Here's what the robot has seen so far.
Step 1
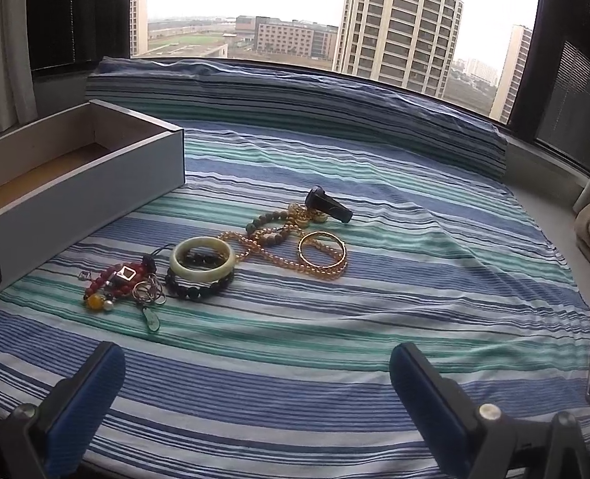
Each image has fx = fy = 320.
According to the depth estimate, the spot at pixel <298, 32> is eighty centimetres from the camera.
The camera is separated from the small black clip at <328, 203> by forty-eight centimetres.
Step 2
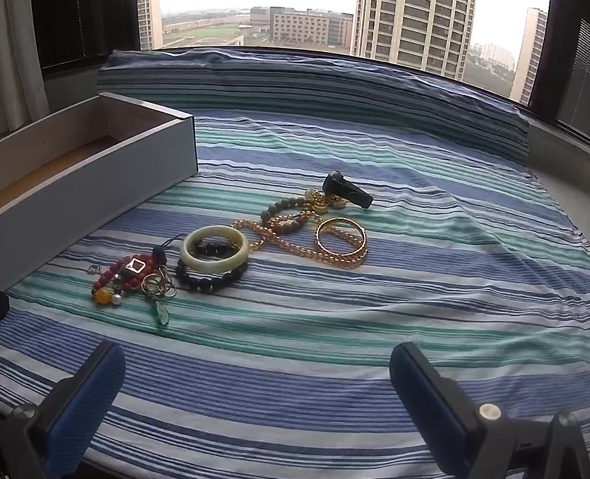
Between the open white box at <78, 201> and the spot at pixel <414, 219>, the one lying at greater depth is the spot at pixel <414, 219>.
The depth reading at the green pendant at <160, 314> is thirty centimetres.
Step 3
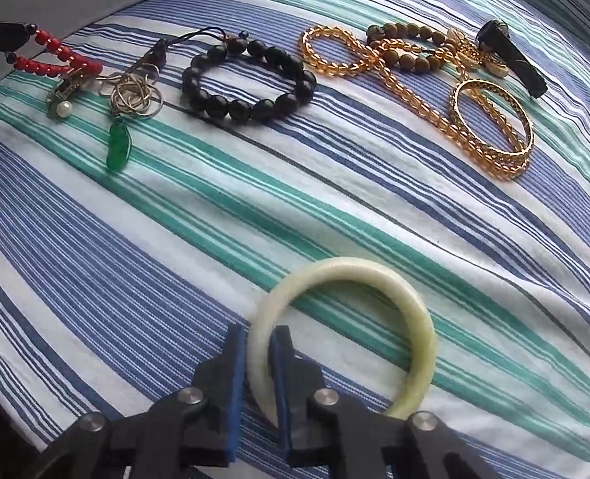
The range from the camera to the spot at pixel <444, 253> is fourteen centimetres.
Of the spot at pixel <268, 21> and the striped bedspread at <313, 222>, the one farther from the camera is the spot at pixel <268, 21>.
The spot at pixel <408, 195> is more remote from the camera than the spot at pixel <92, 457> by eleven centimetres.
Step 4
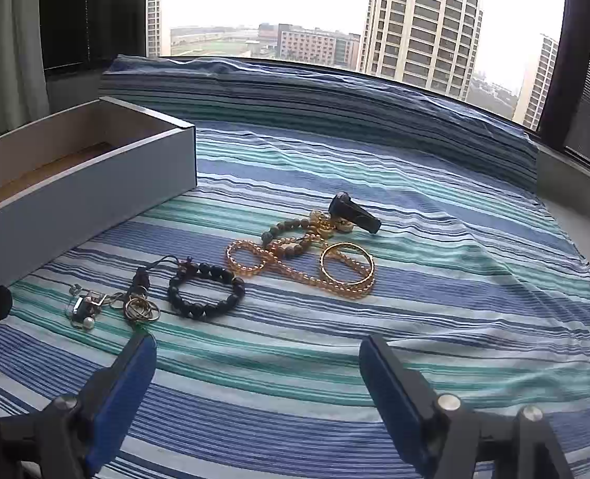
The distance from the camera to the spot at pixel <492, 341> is thirty-one centimetres.
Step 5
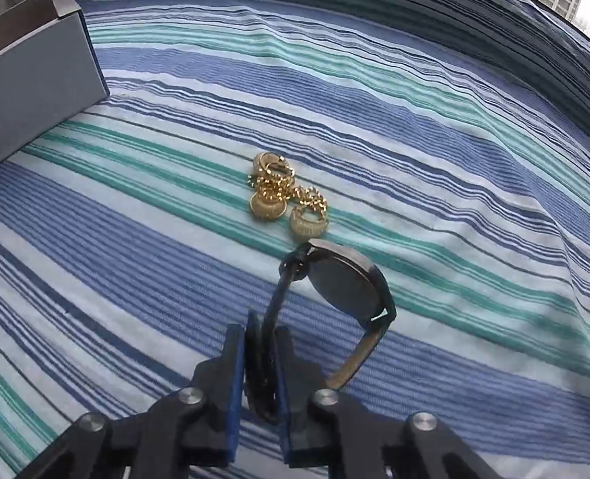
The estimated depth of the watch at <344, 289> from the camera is thirteen centimetres.
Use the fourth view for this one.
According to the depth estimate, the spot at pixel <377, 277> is thirty-seven centimetres from the camera.
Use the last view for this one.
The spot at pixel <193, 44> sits thirty-one centimetres from the camera.
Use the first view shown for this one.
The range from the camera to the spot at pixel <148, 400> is twenty-four centimetres.
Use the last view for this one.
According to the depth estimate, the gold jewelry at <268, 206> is twenty centimetres from the camera.
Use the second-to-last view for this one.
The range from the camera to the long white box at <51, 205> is twenty-eight centimetres.
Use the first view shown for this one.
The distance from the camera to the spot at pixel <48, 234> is thirty-two centimetres.
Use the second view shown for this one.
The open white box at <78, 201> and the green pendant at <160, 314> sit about nineteen centimetres from each other.
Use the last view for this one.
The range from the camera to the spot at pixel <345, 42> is thirty-three centimetres.
